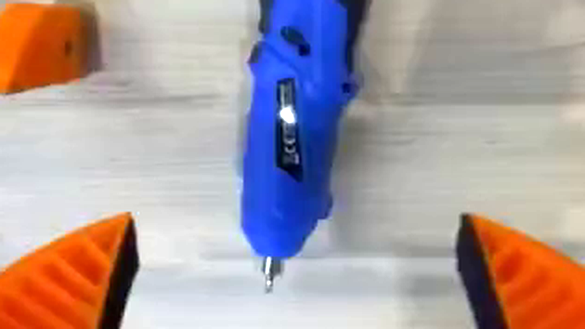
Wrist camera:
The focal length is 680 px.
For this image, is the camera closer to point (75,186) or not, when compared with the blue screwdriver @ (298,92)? No
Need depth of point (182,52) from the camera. Around 37.8cm
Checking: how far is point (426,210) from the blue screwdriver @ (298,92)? Around 10.9cm
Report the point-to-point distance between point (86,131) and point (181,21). Around 8.3cm
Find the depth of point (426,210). Around 38.6cm
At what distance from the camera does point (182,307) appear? Around 40.9cm
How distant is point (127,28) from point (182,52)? Around 3.3cm
